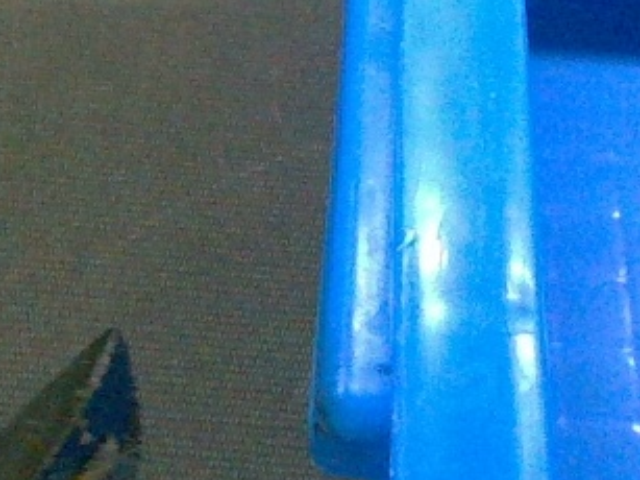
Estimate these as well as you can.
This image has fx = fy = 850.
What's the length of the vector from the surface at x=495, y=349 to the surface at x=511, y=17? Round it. My estimate is 4 centimetres.
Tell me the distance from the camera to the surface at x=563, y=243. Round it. Estimated at 26 centimetres.
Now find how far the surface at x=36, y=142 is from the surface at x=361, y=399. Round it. I'd say 22 centimetres.
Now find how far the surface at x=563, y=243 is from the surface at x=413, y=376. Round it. It comes to 19 centimetres.
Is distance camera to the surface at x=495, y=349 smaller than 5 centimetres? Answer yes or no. no
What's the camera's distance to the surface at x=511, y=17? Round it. Roughly 10 centimetres from the viewpoint.
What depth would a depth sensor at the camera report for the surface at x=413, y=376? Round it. The depth is 8 centimetres.
